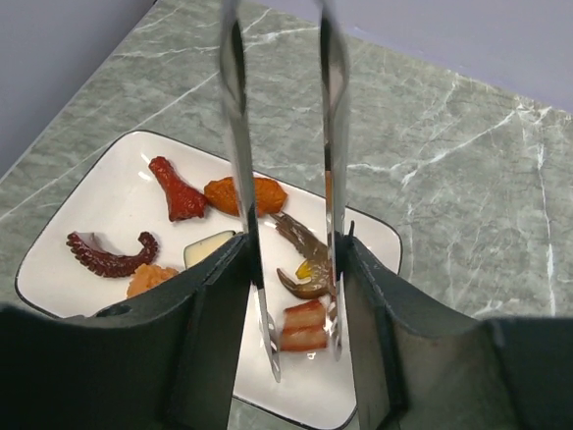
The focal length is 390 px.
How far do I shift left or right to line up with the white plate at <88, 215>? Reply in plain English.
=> That's 16.5 centimeters left.
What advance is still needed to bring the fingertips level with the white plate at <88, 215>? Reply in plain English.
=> That'd be 9.0 centimeters.
